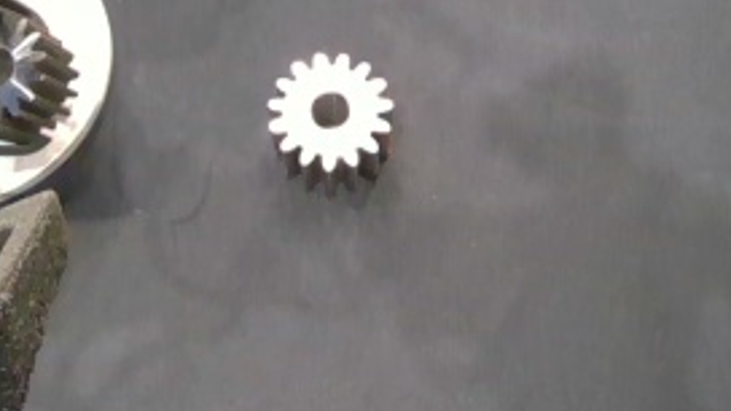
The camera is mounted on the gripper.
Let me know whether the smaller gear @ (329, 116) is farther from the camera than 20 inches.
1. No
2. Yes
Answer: 1. No
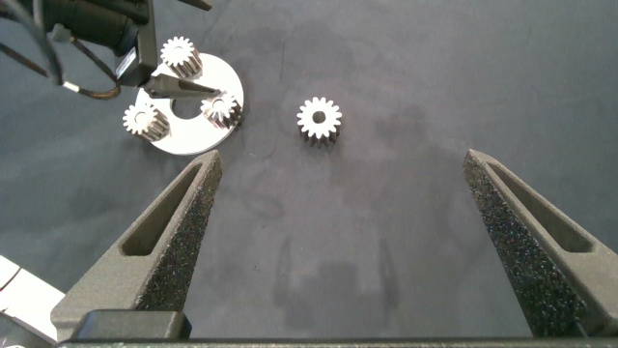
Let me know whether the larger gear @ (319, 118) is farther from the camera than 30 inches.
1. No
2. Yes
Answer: 1. No
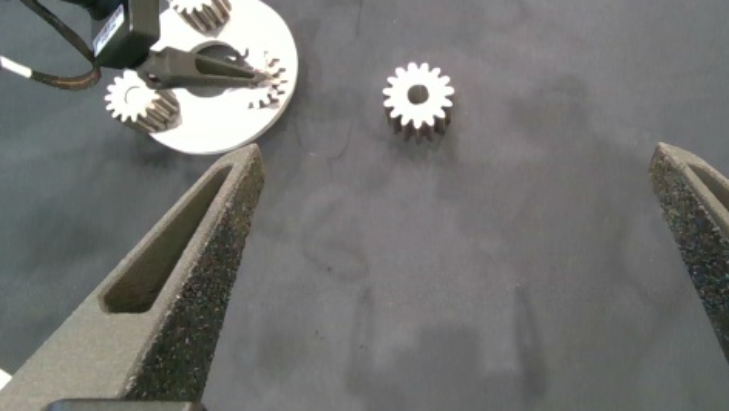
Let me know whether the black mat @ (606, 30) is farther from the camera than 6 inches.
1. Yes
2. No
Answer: 1. Yes
